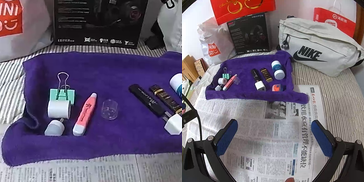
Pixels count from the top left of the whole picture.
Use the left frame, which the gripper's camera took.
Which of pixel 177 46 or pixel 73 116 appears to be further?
pixel 177 46

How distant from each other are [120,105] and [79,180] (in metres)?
0.15

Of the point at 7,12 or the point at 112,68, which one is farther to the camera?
the point at 112,68

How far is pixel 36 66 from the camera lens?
0.35m

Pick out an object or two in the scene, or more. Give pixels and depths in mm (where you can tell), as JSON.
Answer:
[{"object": "pink highlighter", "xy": [84, 114], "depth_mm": 292}, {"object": "clear cap", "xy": [109, 110]}, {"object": "black-gold tube", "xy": [167, 99], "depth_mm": 335}, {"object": "black tube", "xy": [146, 99], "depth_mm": 329}, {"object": "white tape roll", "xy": [59, 110], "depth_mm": 284}, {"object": "white charger", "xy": [176, 123], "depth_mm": 273}]

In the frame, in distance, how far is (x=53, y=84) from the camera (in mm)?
363

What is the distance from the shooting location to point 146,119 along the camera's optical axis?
30.9 centimetres

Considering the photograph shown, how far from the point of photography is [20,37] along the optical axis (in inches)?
15.32

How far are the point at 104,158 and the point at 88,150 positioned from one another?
0.03 m

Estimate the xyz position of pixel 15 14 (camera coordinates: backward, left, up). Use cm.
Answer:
(-33.5, 14.2, 15.4)

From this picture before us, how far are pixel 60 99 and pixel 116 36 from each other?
244mm

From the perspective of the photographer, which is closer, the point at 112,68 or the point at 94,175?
the point at 94,175

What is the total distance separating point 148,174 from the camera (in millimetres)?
240

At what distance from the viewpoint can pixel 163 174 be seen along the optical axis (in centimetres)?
24.0

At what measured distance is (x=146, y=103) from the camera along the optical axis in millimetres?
326

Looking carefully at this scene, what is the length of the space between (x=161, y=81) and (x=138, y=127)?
142mm

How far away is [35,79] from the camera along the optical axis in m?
0.33

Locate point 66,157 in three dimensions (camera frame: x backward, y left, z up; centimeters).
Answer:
(-25.0, 3.4, -8.8)
